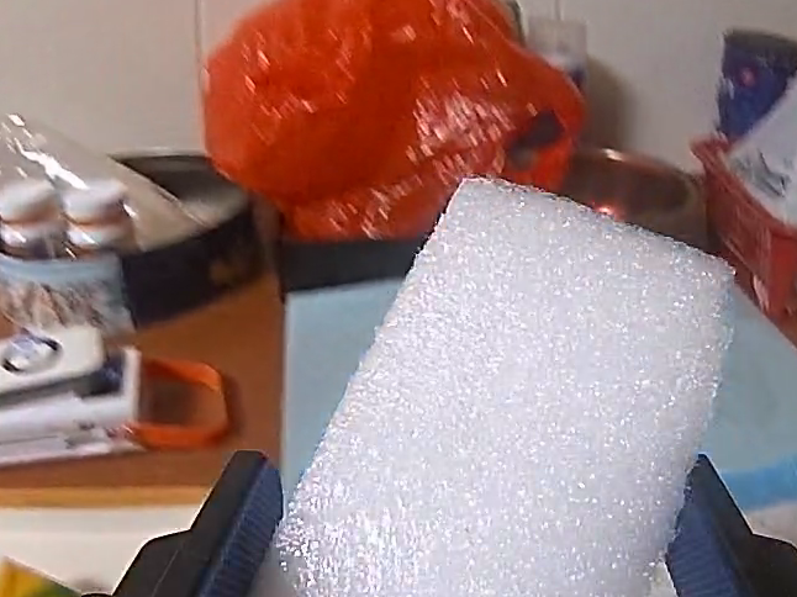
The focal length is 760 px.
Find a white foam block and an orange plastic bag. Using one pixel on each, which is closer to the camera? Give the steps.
White foam block: pixel (479, 519), depth: about 10.0 cm
Orange plastic bag: pixel (355, 96), depth: about 56.6 cm
Comparison: 10.0 < 56.6
Closer: white foam block
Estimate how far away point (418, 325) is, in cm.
11.4
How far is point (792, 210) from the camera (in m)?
0.592
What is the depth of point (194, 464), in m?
0.442
